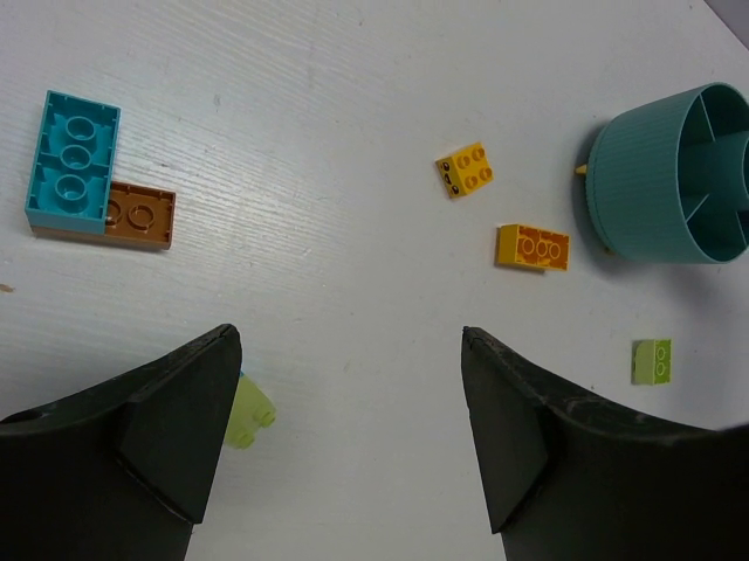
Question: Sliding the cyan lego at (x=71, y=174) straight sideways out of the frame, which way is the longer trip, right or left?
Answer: right

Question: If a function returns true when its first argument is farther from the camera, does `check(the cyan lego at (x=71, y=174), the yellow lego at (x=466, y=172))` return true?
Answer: no

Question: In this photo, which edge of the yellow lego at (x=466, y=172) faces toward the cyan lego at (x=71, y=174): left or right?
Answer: left

